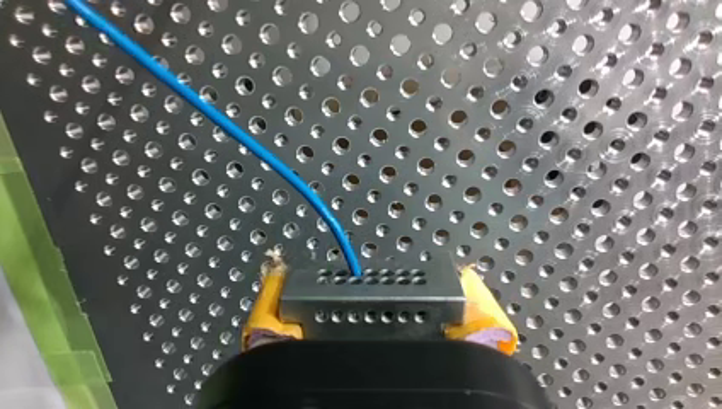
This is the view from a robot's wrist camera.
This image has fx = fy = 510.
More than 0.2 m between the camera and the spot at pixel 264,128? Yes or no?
yes

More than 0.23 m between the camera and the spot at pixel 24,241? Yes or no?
yes

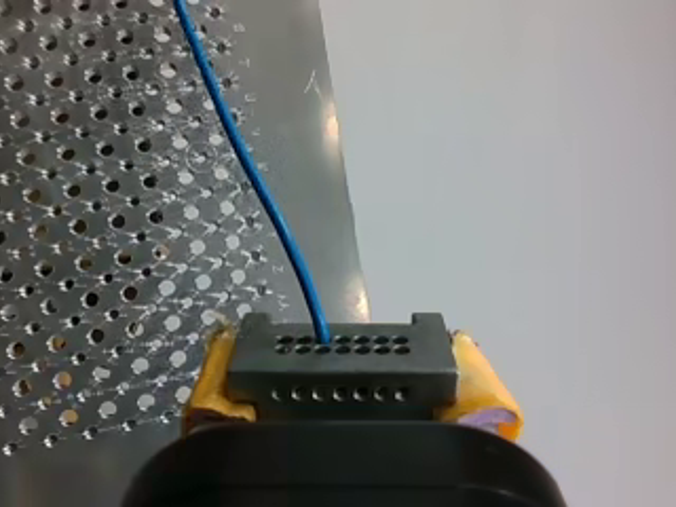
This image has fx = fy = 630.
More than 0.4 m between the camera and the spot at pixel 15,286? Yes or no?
no

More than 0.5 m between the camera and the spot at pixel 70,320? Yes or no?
no

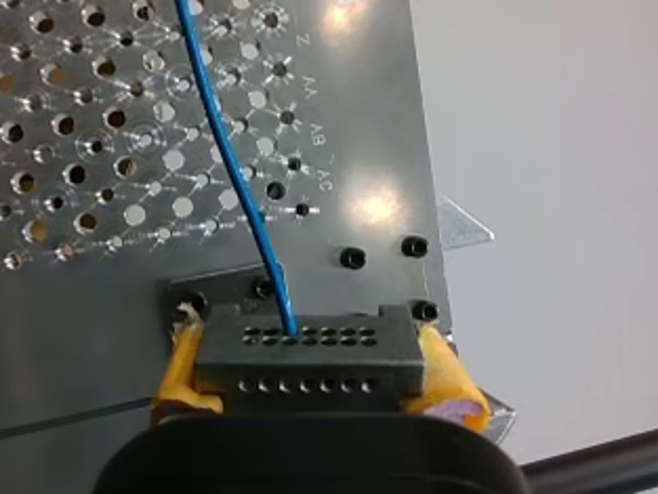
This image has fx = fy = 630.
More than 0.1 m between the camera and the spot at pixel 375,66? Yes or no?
yes

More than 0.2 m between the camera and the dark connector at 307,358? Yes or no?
no

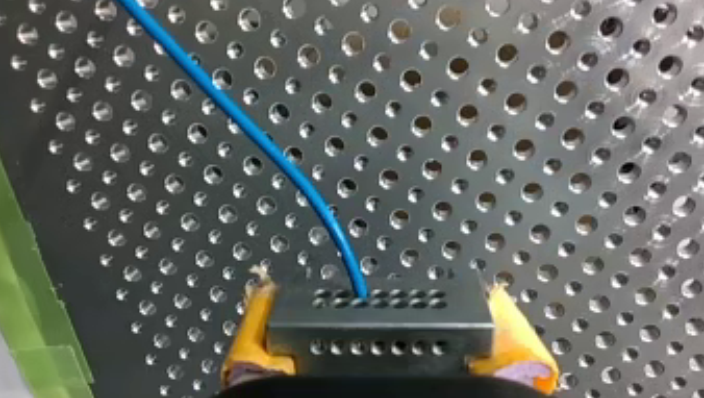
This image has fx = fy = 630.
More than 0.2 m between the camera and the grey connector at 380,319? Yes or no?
no

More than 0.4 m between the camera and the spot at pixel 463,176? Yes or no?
no

